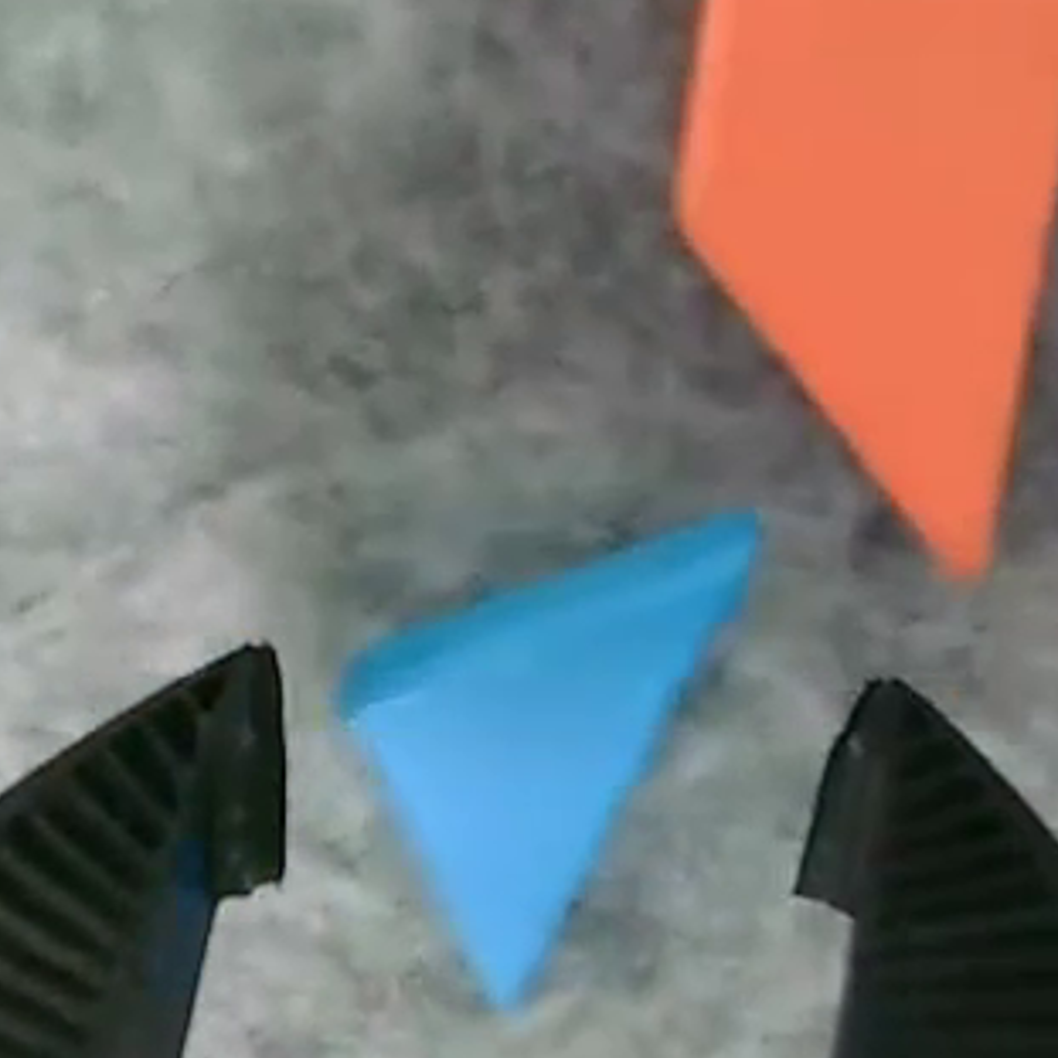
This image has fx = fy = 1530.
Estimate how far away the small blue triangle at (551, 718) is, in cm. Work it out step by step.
Actual size ≈ 2.3 cm
Endpoints: (398, 634), (645, 771)
Apparent size = √((645 − 398)² + (771 − 634)²) = 282 px
Distance from the camera = focal length × actual size / apparent size = 1530 × 2.3 / 282 = 12.5 cm
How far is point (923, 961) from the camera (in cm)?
9.3
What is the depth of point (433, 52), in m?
0.118
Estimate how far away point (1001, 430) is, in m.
0.111
